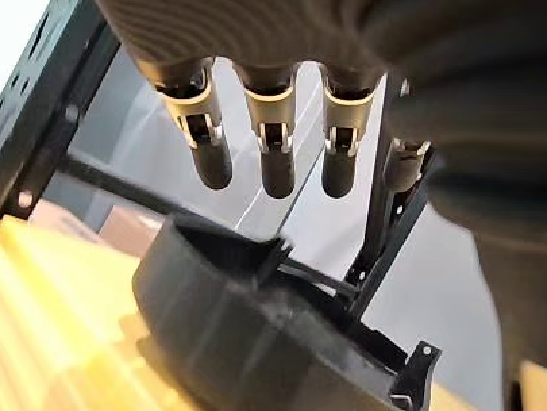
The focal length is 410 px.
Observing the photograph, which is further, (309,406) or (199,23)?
(309,406)

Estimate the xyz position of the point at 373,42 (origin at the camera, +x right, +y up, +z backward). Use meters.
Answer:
(0.016, 0.025, -0.065)

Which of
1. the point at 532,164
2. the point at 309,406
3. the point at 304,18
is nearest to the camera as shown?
the point at 532,164

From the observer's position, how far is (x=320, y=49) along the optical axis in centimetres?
8.9

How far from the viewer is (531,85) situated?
4.5 centimetres

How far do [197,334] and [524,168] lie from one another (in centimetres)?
14.4

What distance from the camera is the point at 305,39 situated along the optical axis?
0.087 meters

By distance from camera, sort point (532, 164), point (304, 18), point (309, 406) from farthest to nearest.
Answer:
point (309, 406) → point (304, 18) → point (532, 164)

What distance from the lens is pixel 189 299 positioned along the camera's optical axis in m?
0.173

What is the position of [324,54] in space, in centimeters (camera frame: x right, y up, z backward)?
(1.1, 3.2, -9.1)

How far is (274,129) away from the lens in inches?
6.70

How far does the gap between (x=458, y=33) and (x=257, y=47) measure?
0.162 feet

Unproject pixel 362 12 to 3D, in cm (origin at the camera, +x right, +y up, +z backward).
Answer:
(1.3, 2.8, -6.3)

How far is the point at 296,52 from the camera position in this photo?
91 millimetres

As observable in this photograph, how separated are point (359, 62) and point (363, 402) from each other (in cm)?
12.8

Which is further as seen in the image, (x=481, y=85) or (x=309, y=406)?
(x=309, y=406)

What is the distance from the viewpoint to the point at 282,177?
0.191 meters

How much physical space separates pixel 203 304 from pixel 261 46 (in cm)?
11.0

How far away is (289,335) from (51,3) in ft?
0.951

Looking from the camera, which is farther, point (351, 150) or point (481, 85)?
point (351, 150)

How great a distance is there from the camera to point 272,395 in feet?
0.507

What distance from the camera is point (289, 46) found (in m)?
0.090

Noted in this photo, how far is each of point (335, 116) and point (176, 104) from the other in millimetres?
57
